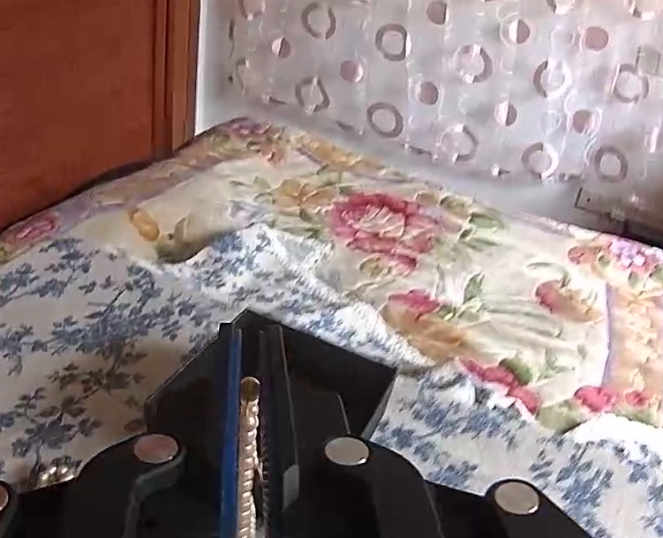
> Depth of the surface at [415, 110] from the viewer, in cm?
~212.2 centimetres
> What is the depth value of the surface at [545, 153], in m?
~2.001 metres
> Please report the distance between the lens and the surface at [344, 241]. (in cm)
~121.1 centimetres
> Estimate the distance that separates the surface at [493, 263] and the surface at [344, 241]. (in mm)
~346 millimetres
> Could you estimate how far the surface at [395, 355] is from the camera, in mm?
~888 millimetres
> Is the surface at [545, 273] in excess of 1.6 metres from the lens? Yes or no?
no
